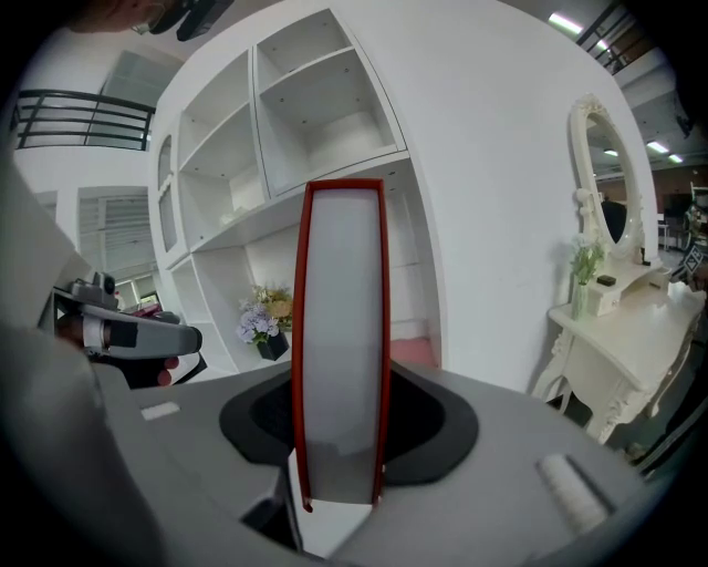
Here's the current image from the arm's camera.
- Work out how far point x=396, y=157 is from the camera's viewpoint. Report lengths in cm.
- 24.5 centimeters
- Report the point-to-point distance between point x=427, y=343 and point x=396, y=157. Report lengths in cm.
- 50.1 centimeters
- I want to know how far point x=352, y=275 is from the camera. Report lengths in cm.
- 9.6 centimeters
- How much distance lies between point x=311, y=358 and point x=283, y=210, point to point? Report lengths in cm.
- 39.7 centimeters
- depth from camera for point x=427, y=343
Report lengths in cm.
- 48.2 centimeters
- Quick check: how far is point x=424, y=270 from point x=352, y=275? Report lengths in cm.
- 39.5 centimeters
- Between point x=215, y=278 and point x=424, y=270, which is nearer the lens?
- Point x=424, y=270
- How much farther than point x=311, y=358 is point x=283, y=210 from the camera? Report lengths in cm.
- 29.9 centimeters
